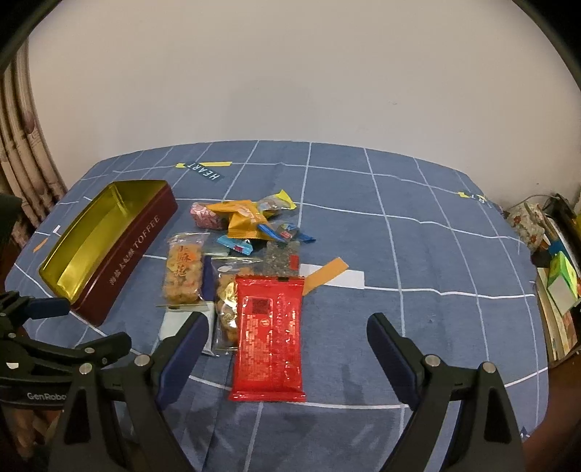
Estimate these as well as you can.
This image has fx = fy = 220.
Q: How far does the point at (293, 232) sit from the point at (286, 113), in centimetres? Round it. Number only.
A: 34
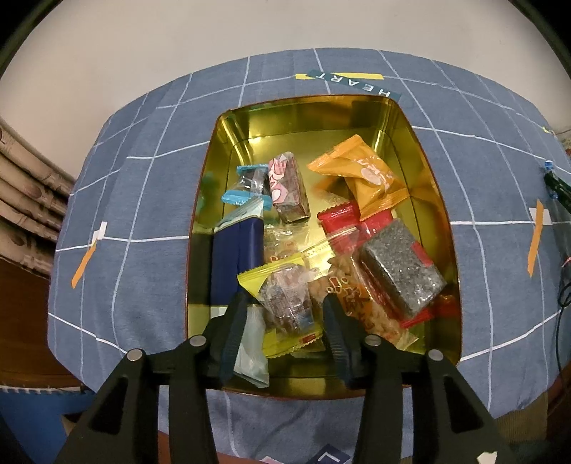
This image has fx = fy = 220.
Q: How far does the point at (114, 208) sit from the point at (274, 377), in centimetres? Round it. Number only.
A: 27
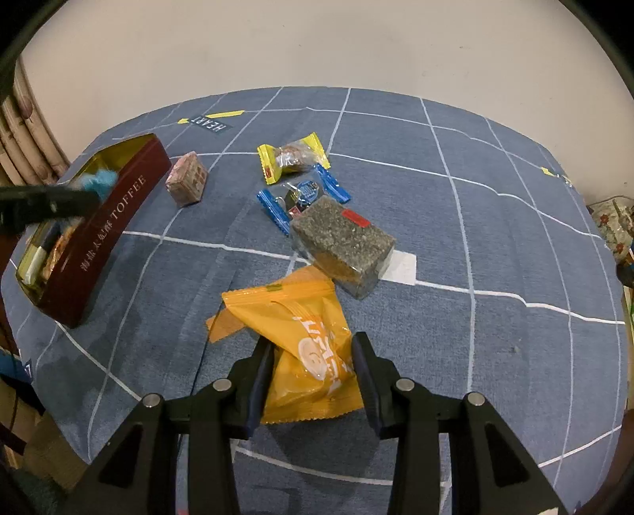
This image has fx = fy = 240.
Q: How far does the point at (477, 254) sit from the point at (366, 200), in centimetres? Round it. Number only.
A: 10
